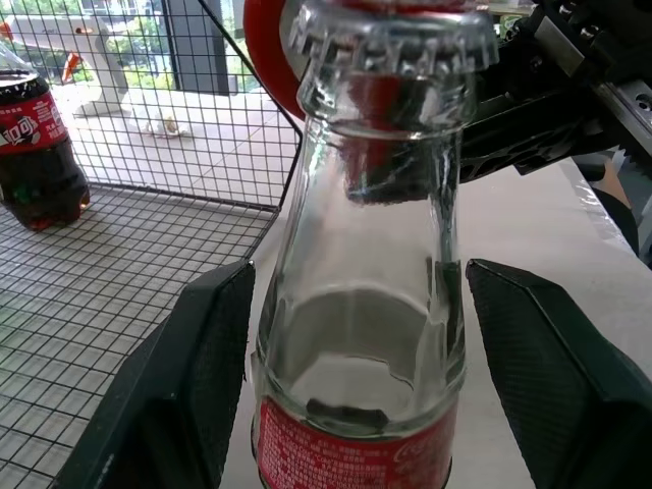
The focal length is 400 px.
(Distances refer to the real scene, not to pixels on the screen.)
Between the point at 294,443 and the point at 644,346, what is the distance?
24.6 centimetres

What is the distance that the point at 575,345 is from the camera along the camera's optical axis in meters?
0.063

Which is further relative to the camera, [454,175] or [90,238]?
[90,238]

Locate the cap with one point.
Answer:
(391, 42)

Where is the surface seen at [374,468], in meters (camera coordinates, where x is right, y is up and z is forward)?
(0.010, -0.044, 0.079)

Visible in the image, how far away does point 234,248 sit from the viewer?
30.8cm

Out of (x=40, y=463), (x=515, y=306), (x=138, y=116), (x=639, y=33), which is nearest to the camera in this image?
(x=515, y=306)

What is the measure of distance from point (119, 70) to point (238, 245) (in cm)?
38.6

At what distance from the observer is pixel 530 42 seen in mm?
123

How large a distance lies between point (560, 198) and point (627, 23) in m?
0.315

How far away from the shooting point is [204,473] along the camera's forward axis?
0.217 ft

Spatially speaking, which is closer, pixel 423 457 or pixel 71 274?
pixel 423 457

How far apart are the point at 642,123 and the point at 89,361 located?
0.256m

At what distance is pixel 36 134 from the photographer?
279mm

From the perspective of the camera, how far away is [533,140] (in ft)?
0.391

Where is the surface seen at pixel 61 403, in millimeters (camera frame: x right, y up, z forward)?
(-127, -77, 195)

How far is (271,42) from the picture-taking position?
7.2 centimetres

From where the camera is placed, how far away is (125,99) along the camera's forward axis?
0.589 meters
